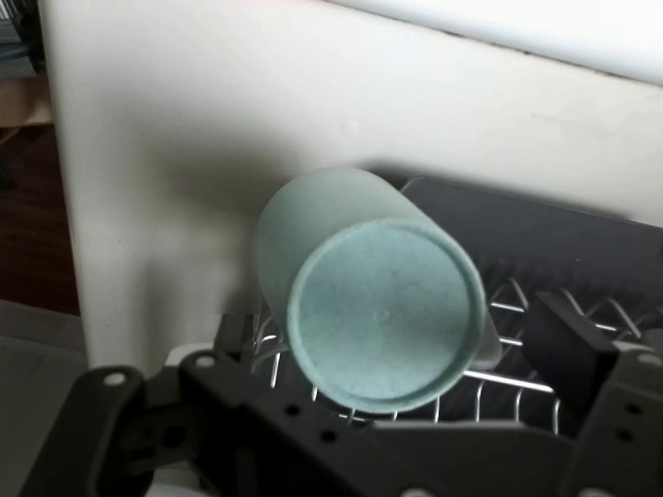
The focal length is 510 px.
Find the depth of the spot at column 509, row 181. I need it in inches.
13.1in

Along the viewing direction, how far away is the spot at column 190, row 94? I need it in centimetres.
29.8cm

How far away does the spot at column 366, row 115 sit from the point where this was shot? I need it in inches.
12.0in

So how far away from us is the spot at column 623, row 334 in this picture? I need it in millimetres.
335mm

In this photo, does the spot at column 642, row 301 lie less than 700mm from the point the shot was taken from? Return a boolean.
true

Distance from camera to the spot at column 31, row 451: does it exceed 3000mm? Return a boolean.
false

